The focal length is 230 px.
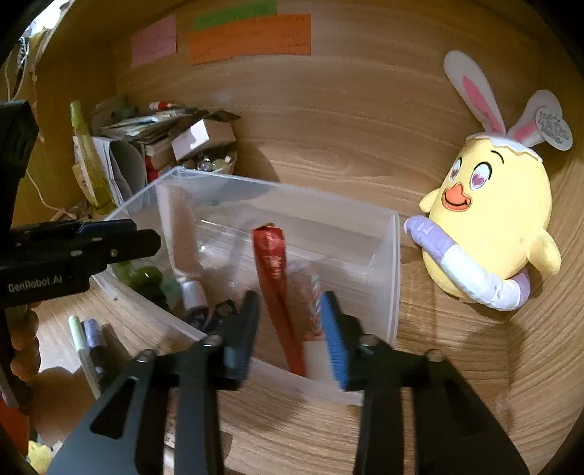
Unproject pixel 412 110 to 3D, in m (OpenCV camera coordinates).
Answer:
(0.154, -0.164, 0.214)

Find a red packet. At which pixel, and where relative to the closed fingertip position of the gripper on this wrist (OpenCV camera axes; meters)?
(272, 270), offset (-0.012, -0.017, 0.031)

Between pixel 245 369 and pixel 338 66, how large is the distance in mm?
311

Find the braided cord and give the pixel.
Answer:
(316,303)

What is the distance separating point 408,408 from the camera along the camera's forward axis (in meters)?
0.125

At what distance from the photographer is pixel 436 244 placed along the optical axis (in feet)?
0.524

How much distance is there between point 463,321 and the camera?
0.584 feet

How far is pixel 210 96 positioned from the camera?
296mm

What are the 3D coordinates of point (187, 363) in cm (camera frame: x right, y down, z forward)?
(-3.4, 4.0, 6.3)

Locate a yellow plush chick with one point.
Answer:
(493, 219)

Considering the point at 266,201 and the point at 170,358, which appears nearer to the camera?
the point at 170,358

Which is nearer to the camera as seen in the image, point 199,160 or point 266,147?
point 199,160

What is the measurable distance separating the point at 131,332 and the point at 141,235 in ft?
0.374

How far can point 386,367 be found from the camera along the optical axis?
6.2 cm

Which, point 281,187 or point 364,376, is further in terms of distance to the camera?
point 281,187

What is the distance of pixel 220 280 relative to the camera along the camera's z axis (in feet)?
0.731

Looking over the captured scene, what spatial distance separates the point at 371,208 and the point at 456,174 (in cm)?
10.4

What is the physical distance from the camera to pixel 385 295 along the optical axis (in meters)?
0.143

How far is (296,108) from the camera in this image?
0.272m

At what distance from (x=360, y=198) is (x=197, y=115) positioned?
0.272 metres
